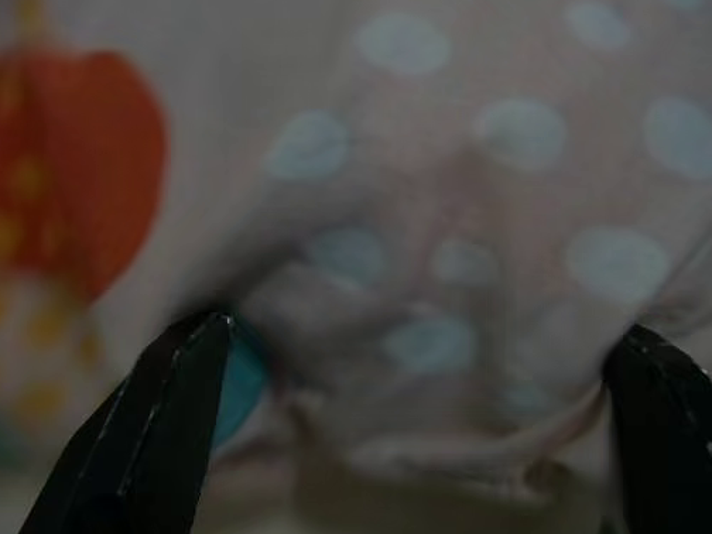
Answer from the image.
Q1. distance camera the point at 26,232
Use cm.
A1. Roughly 12.0 cm

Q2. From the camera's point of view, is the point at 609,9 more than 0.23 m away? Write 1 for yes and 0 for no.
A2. 0

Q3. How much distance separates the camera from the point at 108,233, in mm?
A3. Roughly 107 mm

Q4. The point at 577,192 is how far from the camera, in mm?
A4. Roughly 93 mm

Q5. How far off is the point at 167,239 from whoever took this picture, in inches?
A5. Roughly 4.0 in

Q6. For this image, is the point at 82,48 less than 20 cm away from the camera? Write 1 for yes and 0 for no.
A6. 1

